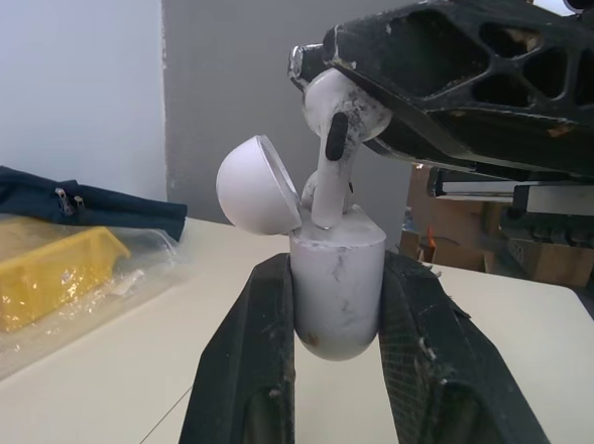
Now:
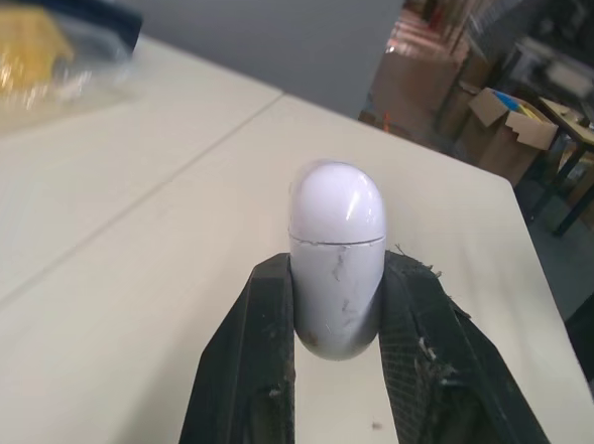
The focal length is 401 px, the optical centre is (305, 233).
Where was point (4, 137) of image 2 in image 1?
[70, 345]
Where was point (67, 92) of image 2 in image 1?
[123, 290]
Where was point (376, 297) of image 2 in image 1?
on the gripper
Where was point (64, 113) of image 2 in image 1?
[121, 309]
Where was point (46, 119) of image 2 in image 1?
[106, 320]
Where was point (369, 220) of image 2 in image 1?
moved
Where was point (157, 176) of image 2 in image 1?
hidden
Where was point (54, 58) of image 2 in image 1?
[114, 262]
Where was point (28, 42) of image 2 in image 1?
[93, 255]
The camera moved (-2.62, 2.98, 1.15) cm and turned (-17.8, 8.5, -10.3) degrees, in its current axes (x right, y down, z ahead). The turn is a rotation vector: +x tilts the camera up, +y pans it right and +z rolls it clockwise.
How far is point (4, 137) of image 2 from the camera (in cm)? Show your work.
Same point in image 1: (70, 345)
Lens distortion: too large to triangulate
Depth ≈ 33.9 cm
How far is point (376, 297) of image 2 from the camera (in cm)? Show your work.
Same point in image 1: it moves with the camera, so can't triangulate
Depth ≈ 8.0 cm
